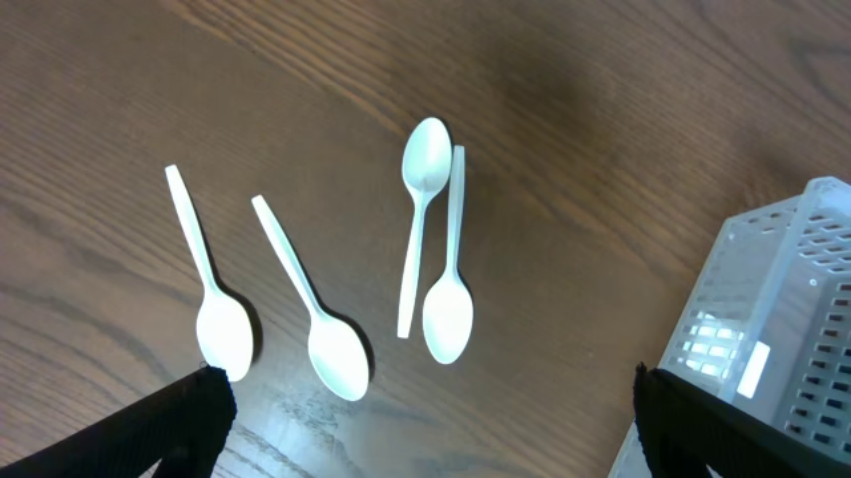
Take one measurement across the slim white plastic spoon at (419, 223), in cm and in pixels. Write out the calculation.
Actual size ≈ 16.9 cm
Endpoints: (405, 338), (432, 118)
Apparent size = √((432 − 405)² + (338 − 118)²) = 222 px
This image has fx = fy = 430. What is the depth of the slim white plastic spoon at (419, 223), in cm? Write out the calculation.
Distance = focal length × actual size / apparent size = 430 × 16.9 / 222 = 32.7 cm
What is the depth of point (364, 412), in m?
0.32
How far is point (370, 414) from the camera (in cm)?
31.9
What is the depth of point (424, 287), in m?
0.33
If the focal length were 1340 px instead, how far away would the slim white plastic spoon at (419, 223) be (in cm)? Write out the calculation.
Distance = focal length × actual size / apparent size = 1340 × 16.9 / 222 = 102.0 cm
